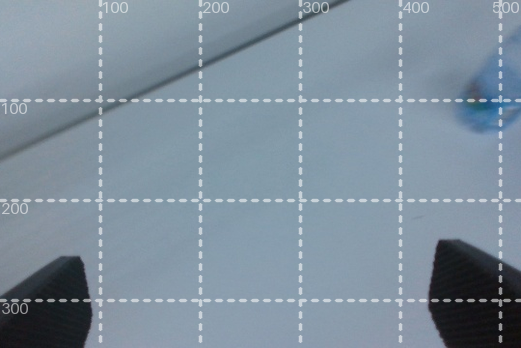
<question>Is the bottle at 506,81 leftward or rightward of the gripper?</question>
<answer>right</answer>
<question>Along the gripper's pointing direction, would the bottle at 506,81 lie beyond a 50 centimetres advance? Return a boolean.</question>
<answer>false</answer>
